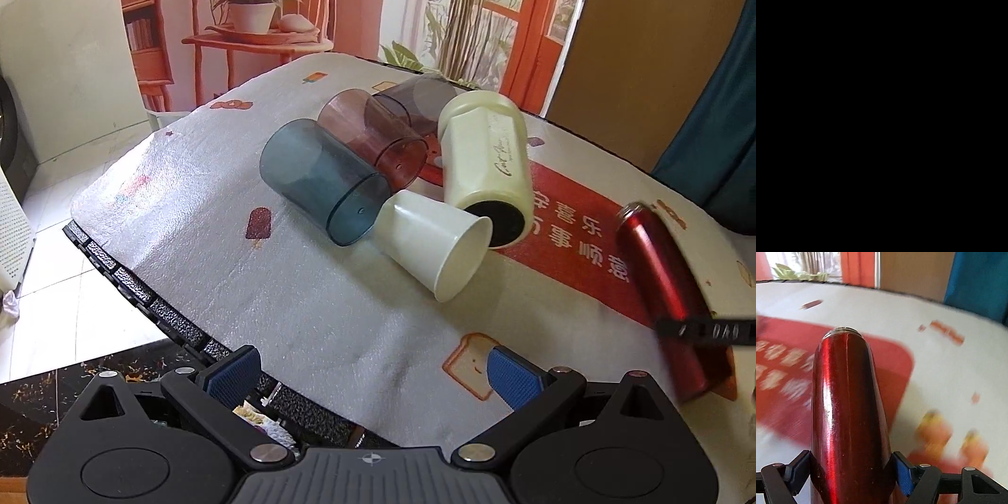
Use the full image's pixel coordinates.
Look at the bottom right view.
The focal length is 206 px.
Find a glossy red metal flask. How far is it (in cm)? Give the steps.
Pixel: (849, 408)
Edge pixels: (811, 420), (885, 419)
Size in the image = sqrt((885 - 811)^2 + (420 - 419)^2) = 74 px
Actual size: about 4.7 cm
Distance from the camera = focal length * actual size / size in the image = 206 * 4.7 / 74 = 13.1 cm
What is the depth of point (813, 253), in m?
0.490
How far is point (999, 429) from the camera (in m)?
0.183
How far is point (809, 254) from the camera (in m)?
0.495
